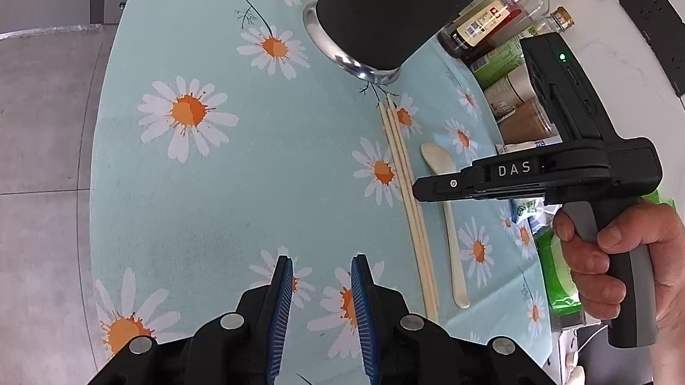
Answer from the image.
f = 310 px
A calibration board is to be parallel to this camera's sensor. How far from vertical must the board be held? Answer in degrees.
50°.
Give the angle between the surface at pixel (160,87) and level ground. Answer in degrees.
0°.
